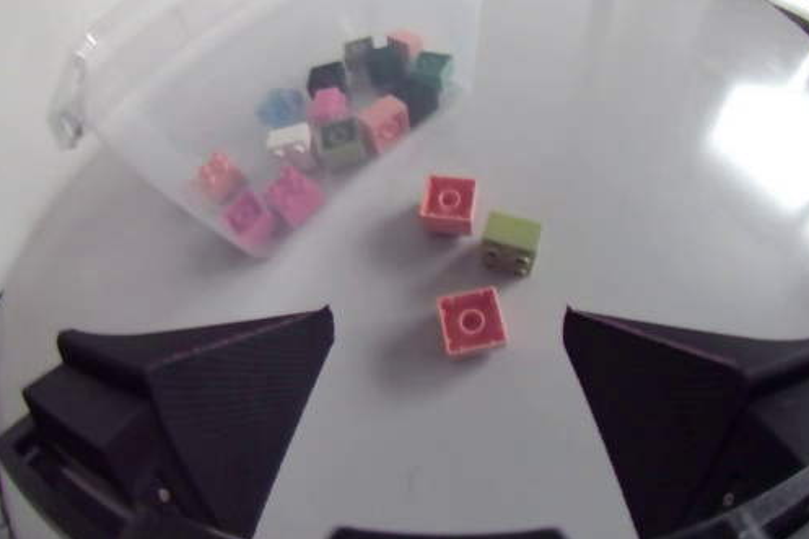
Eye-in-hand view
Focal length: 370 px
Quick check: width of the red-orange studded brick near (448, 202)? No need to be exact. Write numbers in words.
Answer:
three centimetres
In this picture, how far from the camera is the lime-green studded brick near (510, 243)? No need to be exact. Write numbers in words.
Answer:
twenty centimetres
